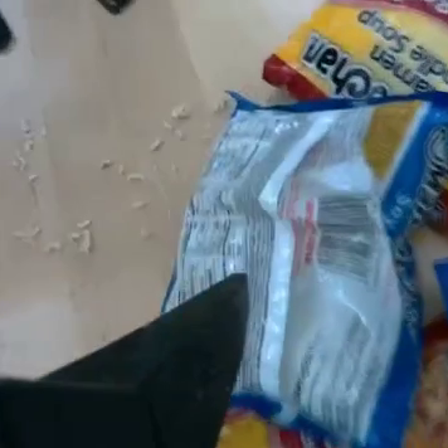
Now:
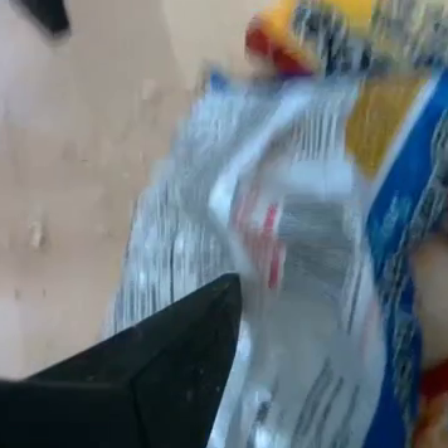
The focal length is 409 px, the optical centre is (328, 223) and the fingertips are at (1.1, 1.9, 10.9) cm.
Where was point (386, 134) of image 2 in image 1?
[393, 146]
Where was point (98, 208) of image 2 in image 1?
[139, 214]
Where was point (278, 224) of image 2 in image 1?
[316, 217]
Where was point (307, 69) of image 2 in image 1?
[319, 92]
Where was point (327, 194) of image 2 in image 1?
[352, 193]
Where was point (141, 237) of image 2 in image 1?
[197, 232]
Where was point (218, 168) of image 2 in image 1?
[262, 177]
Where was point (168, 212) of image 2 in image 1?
[221, 211]
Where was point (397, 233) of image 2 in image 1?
[404, 219]
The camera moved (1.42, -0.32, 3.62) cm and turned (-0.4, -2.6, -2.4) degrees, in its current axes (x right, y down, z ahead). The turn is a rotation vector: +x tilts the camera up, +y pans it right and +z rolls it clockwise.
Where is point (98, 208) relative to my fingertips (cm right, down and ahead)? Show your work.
Same point in image 1: (139, 214)
Lens distortion: small
Without the rotation = (139, 214) rotated by (0.4, 2.6, 2.4) degrees = (162, 204)
Disparity in x = 162 - 98 = 64 px
Pixels from centre = 162 - 328 = -166 px
Depth = (focal length × move right - pixels from centre × move ahead) / disparity = (409 × 1.42 - (-166) × 3.62) / 64 = (580.78 - (-600.92)) / 64 = 1181.7 / 64 = 18.5 cm
Right of the camera = (x - centre x) × depth / focal length = (98 - 328) × 18.5 / 409 = -10.4 cm
Down from the camera = (y - centre y) × depth / focal length = (208 - 223) × 18.5 / 409 = -0.7 cm
Offset = (right, down, depth) - fingertips = (-10.4, -0.7, 18.5) - (1.1, 1.9, 10.9) = (-11.5, -2.6, 7.6) cm
Between the fingers? no
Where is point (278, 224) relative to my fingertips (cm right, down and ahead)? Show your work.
Same point in image 1: (316, 217)
Lens distortion: small
Without the rotation = (316, 217) rotated by (0.4, 2.6, 2.4) degrees = (335, 214)
Disparity in x = 335 - 278 = 57 px
Pixels from centre = 335 - 328 = 7 px
Depth = (focal length × move right - pixels from centre × move ahead) / disparity = (409 × 1.42 - 7 × 3.62) / 57 = (580.78 - 25.34) / 57 = 555.44 / 57 = 9.7 cm
Right of the camera = (x - centre x) × depth / focal length = (278 - 328) × 9.7 / 409 = -1.2 cm
Down from the camera = (y - centre y) × depth / focal length = (224 - 223) × 9.7 / 409 = 0.0 cm
Offset = (right, down, depth) - fingertips = (-1.2, 0.0, 9.7) - (1.1, 1.9, 10.9) = (-2.3, -1.9, -1.2) cm
Between the fingers? no
